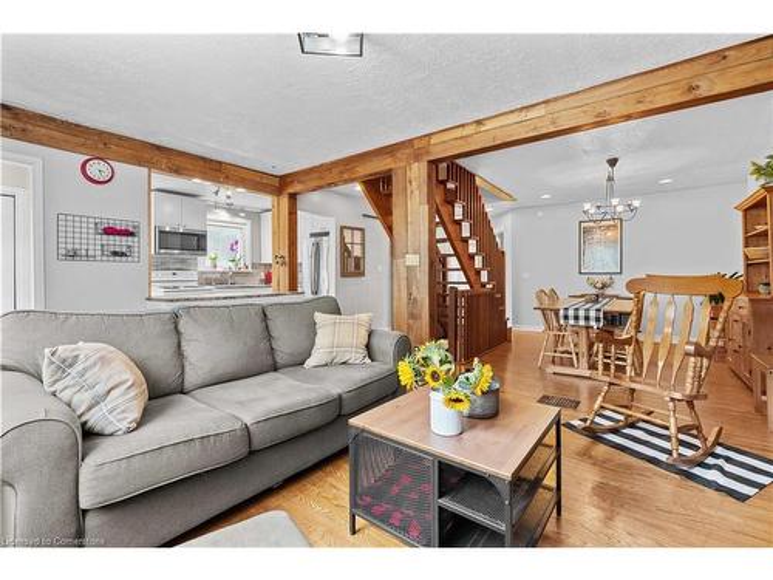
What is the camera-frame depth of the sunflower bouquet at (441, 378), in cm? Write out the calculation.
Edges: (405, 356), (486, 392)
Real span parallel to the image plane ≈ 35.6 cm
Span in the image = sqrt((486 - 405)^2 + (392 - 356)^2) = 89 px
Focal length ≈ 360 px
Distance from the camera = focal length * real span / span in the image = 360 * 35.6 / 89 = 144.0 cm
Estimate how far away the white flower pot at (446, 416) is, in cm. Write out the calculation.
Edges: (440, 392), (440, 436)
Real span parallel to the image plane ≈ 16.9 cm
Span in the image = 436 - 392 = 44 px
Distance from the camera = focal length * real span / span in the image = 360 * 16.9 / 44 = 138.3 cm
